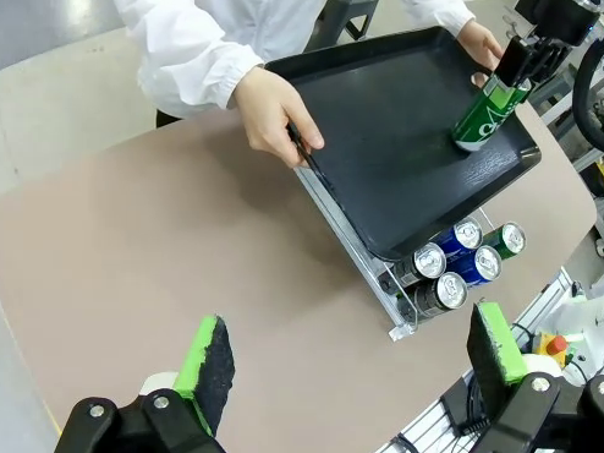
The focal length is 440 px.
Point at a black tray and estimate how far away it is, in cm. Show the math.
Position in the image: (391, 142)
Opposite edges: (348, 44), (464, 215)
Size in pixels = sqrt((464 - 348)^2 + (215 - 44)^2) = 207 px
Actual size: about 29.2 cm
Depth = focal length * actual size / size in pixels = 440 * 29.2 / 207 = 62.1 cm
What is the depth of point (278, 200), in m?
0.689
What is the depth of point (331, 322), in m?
0.638
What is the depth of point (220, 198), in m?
0.657
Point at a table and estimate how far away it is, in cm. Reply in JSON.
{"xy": [146, 251], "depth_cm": 58.8}
